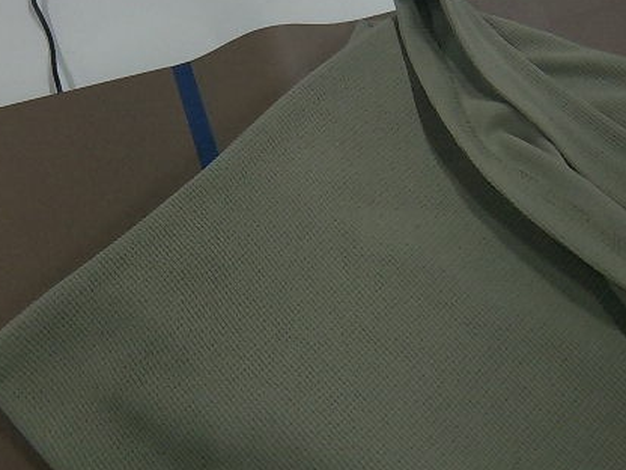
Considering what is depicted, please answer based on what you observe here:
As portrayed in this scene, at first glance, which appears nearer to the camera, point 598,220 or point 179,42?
point 598,220

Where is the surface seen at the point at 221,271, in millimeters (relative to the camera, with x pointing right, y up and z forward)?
(-41, -17, 317)

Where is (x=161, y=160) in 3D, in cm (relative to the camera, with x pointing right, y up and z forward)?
(-7.5, 3.7, 34.4)

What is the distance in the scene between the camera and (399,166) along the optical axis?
1.128ft

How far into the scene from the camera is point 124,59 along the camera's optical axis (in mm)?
504

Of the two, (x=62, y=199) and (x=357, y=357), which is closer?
(x=357, y=357)

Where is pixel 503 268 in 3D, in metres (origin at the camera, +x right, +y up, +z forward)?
(0.086, -0.015, 0.320)

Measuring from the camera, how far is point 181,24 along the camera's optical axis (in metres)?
0.521

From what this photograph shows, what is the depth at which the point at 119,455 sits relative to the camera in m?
0.281

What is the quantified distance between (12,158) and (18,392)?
0.118 metres

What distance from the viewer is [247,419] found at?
287mm

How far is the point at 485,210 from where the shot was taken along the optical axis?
0.334m

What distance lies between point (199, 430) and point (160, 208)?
0.103m

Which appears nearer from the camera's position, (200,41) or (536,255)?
(536,255)

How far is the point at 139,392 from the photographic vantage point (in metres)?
0.292

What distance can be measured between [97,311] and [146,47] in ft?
0.883

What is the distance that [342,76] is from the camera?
1.185 feet

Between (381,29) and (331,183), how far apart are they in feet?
0.323

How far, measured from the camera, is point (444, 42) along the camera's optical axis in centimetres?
37.1

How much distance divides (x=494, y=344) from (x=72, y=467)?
180 millimetres

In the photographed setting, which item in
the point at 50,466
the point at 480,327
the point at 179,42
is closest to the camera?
the point at 50,466

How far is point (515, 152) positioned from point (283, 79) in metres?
0.124

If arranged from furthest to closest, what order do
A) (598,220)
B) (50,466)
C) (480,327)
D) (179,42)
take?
(179,42) → (598,220) → (480,327) → (50,466)
